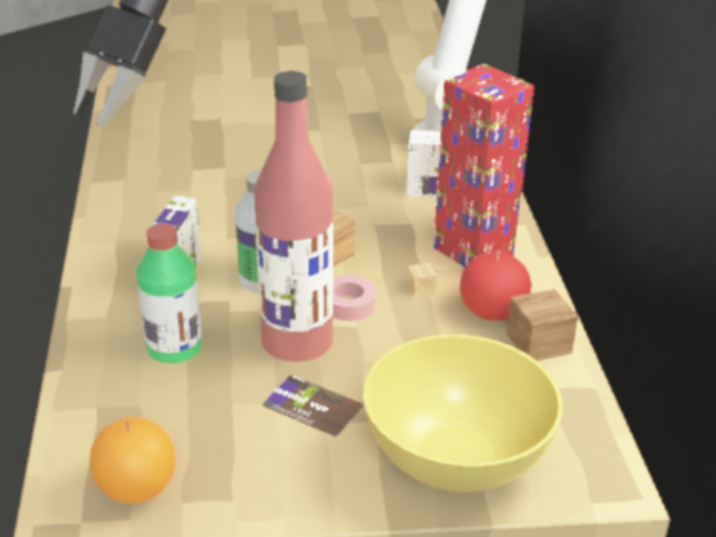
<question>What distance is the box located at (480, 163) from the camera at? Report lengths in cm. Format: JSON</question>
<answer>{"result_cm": 118.7}</answer>
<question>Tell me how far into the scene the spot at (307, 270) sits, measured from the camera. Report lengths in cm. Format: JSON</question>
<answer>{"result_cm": 107.1}</answer>
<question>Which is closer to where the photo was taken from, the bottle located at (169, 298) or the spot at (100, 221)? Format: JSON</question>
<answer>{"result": "bottle located at (169, 298)"}</answer>
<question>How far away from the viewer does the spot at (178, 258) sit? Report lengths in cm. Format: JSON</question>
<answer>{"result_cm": 107.6}</answer>
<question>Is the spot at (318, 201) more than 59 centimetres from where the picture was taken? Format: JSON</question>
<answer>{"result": true}</answer>
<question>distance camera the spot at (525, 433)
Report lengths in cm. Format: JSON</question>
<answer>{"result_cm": 102.3}</answer>
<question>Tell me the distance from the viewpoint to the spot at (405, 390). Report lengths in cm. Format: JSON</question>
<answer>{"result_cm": 105.2}</answer>
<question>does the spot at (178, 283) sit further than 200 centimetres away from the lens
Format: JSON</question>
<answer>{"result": false}</answer>
